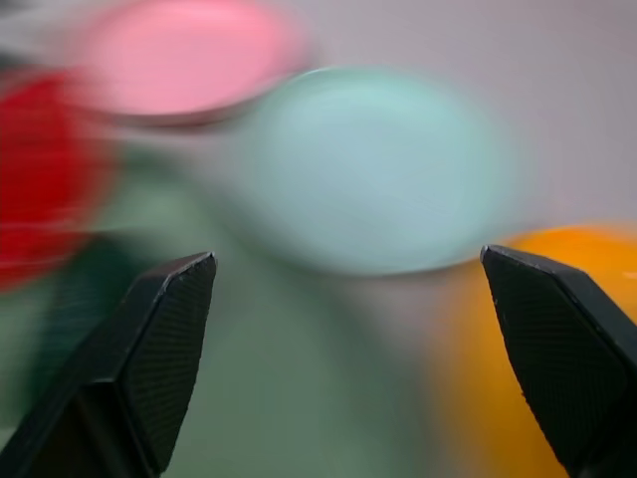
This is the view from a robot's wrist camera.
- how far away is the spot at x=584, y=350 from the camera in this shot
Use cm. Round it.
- ~6 centimetres
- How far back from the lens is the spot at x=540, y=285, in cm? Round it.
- ~8 centimetres
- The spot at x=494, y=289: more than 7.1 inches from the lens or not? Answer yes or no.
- no
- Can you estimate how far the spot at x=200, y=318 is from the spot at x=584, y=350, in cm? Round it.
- ~8 centimetres
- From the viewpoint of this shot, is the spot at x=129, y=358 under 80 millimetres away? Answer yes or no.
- yes
